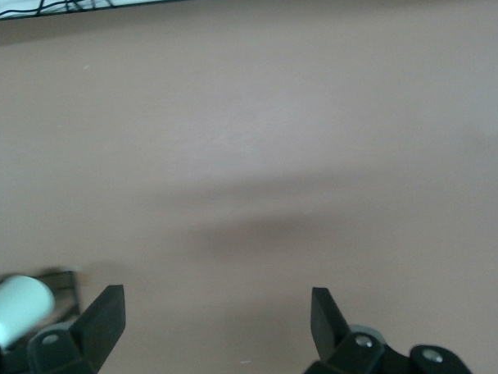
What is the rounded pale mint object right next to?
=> The left black gripper finger
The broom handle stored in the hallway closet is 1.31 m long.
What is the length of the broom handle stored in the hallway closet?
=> The broom handle is 1.31 m long.
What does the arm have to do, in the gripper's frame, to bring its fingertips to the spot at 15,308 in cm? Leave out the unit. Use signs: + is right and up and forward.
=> (-30.0, -15.1, 25.8)
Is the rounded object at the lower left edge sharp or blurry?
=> Blurry
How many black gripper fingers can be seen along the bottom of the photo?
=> Two
